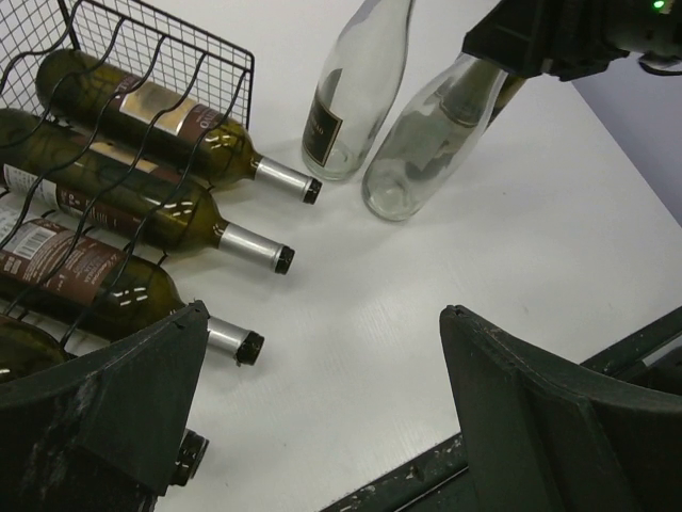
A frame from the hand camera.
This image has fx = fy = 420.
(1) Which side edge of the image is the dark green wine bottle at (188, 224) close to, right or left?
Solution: left
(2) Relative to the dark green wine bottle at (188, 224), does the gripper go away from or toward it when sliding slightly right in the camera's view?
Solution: away from
